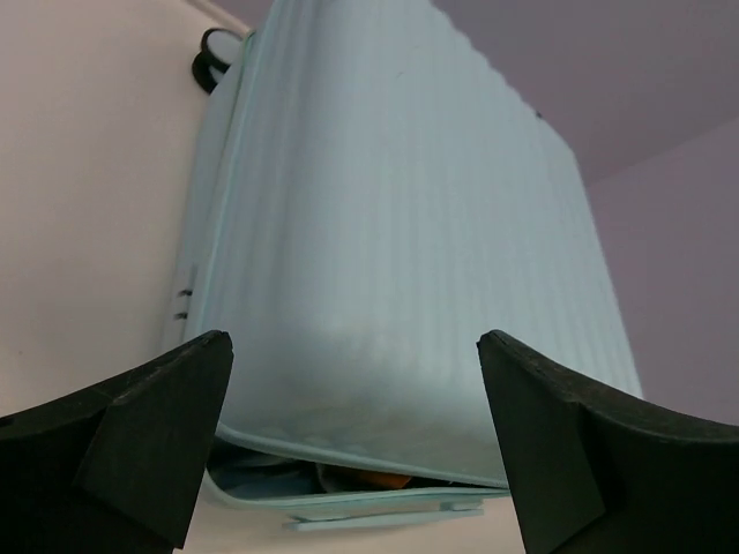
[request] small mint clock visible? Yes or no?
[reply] No
